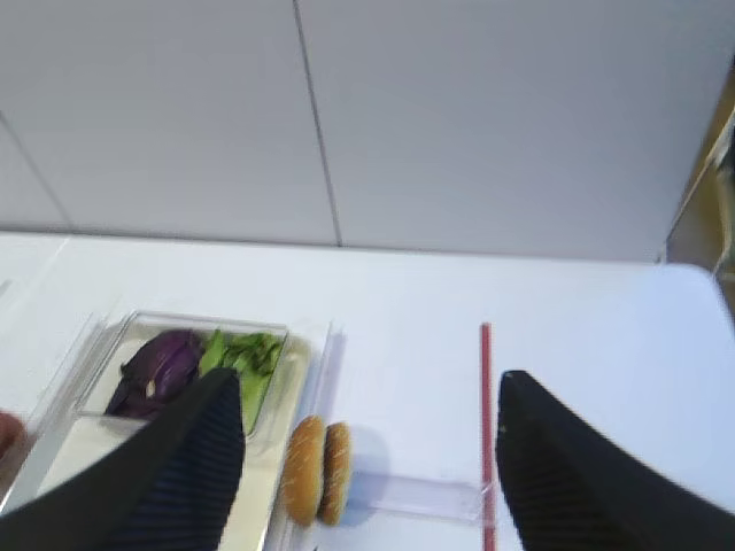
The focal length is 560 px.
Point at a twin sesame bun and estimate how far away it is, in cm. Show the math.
Location: (315, 481)
Endpoints: (283, 466), (349, 478)
Size in the image = sqrt((349 - 283)**2 + (478 - 466)**2) = 67 px
Real size ~ 5.4 cm
Distance = focal length * real size / size in the image = 560 * 5.4 / 67 = 45.1 cm
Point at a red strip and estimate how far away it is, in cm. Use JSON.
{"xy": [488, 515], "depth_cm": 50.7}
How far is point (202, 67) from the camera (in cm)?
59.0
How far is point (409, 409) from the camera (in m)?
0.587
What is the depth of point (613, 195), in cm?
63.7
